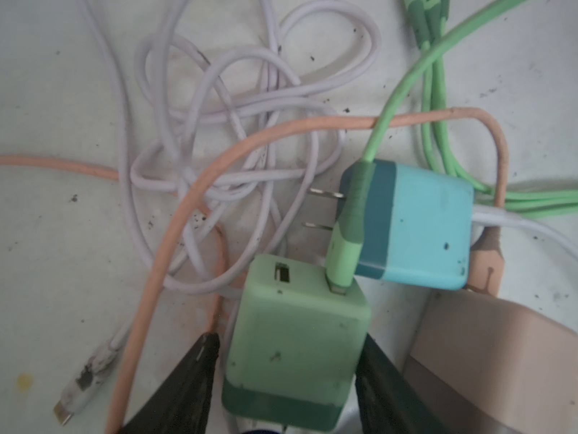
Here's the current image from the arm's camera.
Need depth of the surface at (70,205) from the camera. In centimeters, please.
approximately 10.1 cm
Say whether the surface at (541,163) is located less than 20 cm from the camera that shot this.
yes
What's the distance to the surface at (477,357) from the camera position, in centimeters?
approximately 7.9 cm
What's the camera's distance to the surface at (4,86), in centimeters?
approximately 10.2 cm
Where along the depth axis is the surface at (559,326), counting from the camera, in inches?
approximately 3.0 in
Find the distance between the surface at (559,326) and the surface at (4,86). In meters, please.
approximately 0.223 m
